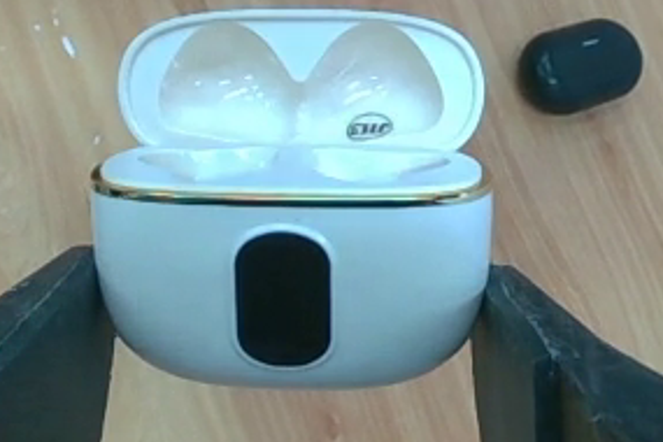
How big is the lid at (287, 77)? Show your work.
Real size ≈ 5.2 cm
Edge pixels: (119, 75), (482, 81)
Size in pixels = sqrt((482 - 119)^2 + (81 - 75)^2) = 363 px
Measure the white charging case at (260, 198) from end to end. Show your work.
Real size ≈ 5.1 cm
Edge pixels: (91, 198), (489, 198)
Size in pixels = 489 - 91 = 398 px
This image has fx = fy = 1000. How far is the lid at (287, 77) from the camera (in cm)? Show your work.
Depth = focal length * real size / size in pixels = 1000 * 5.2 / 363 = 14.3 cm
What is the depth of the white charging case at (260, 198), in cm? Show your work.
Depth = focal length * real size / size in pixels = 1000 * 5.1 / 398 = 12.8 cm
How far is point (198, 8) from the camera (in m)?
0.408
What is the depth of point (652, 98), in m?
0.495
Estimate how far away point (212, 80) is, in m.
0.138
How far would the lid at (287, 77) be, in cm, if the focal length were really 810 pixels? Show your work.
Depth = focal length * real size / size in pixels = 810 * 5.2 / 363 = 11.6 cm
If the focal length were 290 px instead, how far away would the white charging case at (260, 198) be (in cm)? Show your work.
Depth = focal length * real size / size in pixels = 290 * 5.1 / 398 = 3.7 cm
